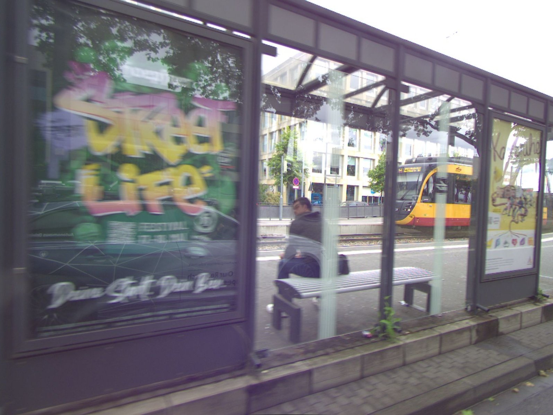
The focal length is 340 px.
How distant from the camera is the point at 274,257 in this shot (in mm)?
3243

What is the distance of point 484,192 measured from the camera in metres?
3.68

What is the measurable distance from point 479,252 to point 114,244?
143 inches

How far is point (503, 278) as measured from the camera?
157 inches

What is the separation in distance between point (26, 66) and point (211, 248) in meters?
1.33

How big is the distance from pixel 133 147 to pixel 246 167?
699 millimetres

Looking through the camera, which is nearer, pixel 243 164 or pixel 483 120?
pixel 243 164

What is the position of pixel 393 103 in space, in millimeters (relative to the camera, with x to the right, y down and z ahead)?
(1041, -886, 3001)

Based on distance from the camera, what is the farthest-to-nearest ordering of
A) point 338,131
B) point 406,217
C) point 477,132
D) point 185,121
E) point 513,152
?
1. point 406,217
2. point 513,152
3. point 477,132
4. point 338,131
5. point 185,121

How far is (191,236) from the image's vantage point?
7.25ft

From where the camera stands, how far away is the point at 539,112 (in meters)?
4.27

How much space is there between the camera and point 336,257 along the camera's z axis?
2.94m

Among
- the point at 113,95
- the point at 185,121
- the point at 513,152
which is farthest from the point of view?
the point at 513,152

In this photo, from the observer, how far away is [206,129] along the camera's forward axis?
2234 mm

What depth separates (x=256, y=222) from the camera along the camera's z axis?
7.92ft

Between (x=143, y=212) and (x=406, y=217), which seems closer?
(x=143, y=212)

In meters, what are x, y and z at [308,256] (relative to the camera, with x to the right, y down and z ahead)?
(0.30, 0.44, 3.21)

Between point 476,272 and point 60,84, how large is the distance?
4106 mm

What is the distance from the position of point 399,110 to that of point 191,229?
6.85 feet

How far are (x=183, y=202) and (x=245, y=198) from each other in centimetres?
41

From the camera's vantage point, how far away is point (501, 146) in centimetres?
393

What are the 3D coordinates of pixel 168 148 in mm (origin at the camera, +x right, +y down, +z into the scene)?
(-673, -353, 2161)

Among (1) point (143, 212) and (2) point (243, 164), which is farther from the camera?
(2) point (243, 164)
